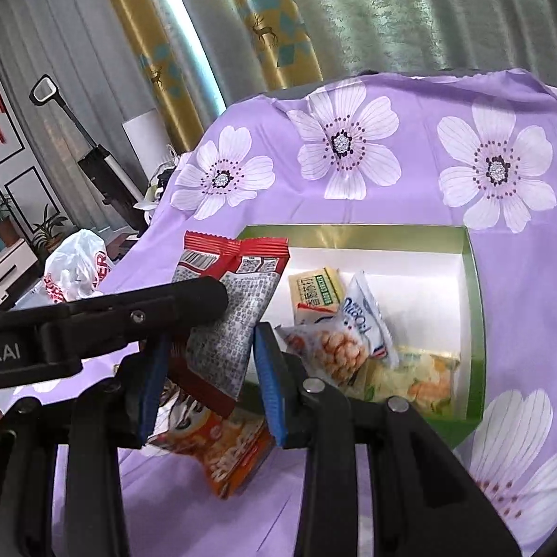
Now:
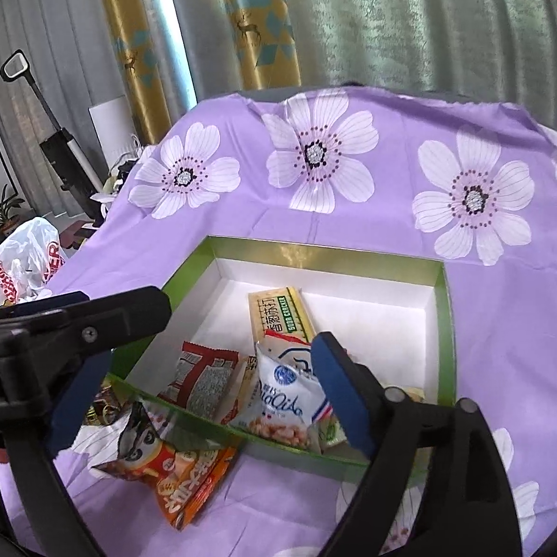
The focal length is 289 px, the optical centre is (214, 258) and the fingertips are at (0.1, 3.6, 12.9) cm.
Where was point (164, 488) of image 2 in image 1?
[211, 456]
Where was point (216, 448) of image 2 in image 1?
[261, 417]
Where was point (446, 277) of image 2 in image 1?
[470, 243]
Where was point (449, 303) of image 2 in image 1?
[475, 268]
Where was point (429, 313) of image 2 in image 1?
[460, 281]
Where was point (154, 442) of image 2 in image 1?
[203, 411]
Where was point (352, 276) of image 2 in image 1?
[385, 251]
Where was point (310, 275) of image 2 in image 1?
[345, 254]
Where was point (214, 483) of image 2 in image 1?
[259, 452]
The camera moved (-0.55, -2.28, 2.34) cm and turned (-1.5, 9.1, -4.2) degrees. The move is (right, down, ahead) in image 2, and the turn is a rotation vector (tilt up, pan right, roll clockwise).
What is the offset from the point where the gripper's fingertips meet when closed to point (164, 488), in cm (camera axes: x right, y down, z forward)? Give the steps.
Same point in image 1: (211, 456)
Lens distortion: too large to triangulate
Estimated depth ≈ 15.7 cm
Right of the camera ≈ -3.6 cm
Down from the camera ≈ 16.6 cm
Offset = (right, down, depth) − fingertips = (-3.6, 16.6, 15.7) − (0.1, 3.6, 12.9) = (-3.7, 13.0, 2.8) cm
Between the fingers? no
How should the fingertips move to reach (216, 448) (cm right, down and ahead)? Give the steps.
Same point in image 1: (261, 417)
Lens distortion: too large to triangulate
Estimated depth ≈ 18.8 cm
Right of the camera ≈ 0.2 cm
Down from the camera ≈ 14.7 cm
Offset = (right, down, depth) − fingertips = (0.2, 14.7, 18.8) − (0.1, 3.6, 12.9) = (0.1, 11.1, 5.9) cm
Between the fingers? no
